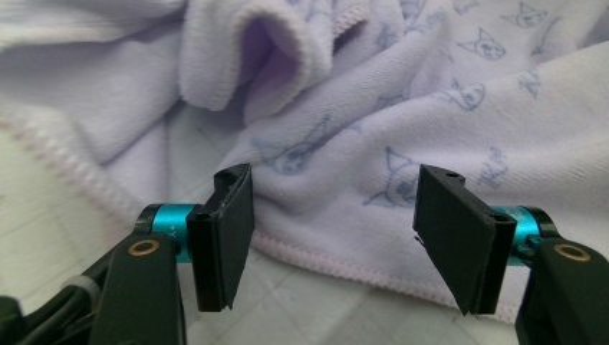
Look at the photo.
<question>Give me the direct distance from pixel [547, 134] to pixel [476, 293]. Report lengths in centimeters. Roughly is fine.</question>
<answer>9 cm</answer>
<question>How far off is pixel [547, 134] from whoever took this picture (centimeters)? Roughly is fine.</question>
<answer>12 cm</answer>
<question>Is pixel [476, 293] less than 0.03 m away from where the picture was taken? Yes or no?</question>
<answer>No</answer>
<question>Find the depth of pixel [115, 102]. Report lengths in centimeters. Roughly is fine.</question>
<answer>11 cm</answer>
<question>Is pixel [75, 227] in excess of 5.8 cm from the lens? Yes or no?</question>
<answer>Yes</answer>
